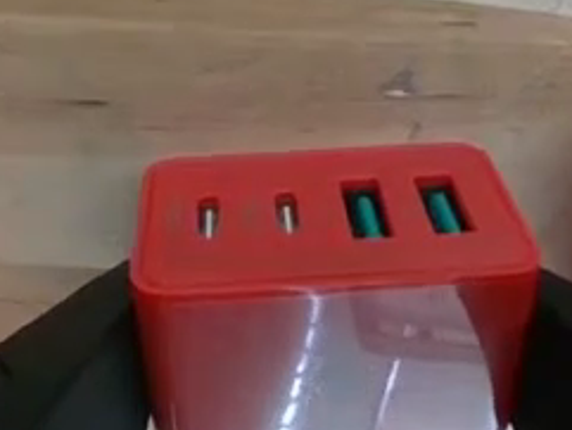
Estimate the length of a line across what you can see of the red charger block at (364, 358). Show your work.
Real size ≈ 4.1 cm
Endpoints: (147, 369), (520, 351)
Size in the image = √((520 - 147)² + (369 - 351)²) = 373 px
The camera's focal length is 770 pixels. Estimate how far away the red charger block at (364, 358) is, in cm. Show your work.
Distance from the camera = focal length × real size / size in the image = 770 × 4.1 / 373 = 8.5 cm
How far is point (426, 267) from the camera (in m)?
0.080
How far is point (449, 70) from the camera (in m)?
0.089
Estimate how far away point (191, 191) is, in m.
0.091
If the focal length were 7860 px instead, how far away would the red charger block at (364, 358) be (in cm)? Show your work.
Distance from the camera = focal length × real size / size in the image = 7860 × 4.1 / 373 = 86.4 cm
